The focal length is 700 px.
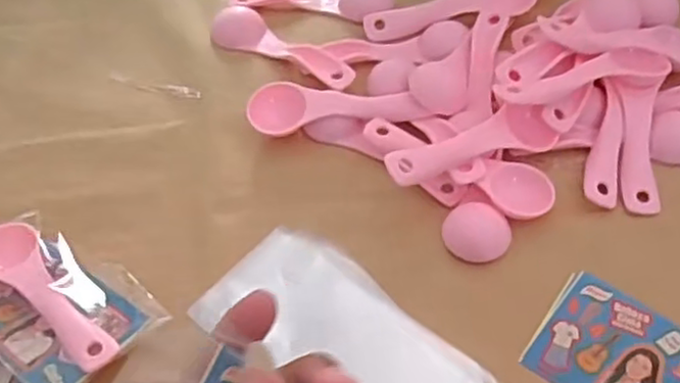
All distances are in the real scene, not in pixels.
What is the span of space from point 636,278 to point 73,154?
333 mm

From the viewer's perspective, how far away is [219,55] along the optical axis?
1.528 feet

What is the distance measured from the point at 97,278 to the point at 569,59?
0.960 ft

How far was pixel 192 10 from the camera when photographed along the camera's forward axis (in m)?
0.49

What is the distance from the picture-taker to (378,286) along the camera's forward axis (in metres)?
0.36

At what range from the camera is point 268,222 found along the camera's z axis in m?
0.39

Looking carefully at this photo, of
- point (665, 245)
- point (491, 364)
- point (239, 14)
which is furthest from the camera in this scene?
point (239, 14)

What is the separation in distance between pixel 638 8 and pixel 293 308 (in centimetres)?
28.6

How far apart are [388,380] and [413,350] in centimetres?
2.0

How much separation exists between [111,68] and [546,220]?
0.29 metres

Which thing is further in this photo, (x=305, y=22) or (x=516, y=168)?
(x=305, y=22)

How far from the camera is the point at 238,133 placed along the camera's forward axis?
430mm

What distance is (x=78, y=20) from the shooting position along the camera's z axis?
1.641 ft

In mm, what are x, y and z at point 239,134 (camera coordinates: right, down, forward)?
(-61, -34, 429)

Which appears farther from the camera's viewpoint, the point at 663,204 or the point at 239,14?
the point at 239,14

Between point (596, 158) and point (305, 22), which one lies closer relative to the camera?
point (596, 158)

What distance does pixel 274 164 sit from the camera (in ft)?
1.36

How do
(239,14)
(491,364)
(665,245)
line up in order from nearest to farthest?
(491,364) → (665,245) → (239,14)

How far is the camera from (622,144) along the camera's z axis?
39.8cm

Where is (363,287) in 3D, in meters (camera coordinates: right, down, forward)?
(0.013, 0.051, 0.364)

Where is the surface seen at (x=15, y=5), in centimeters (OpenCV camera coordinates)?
(-23.3, -13.3, 51.6)

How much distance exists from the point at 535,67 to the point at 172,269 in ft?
0.77

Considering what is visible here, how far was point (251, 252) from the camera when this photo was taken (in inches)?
15.06
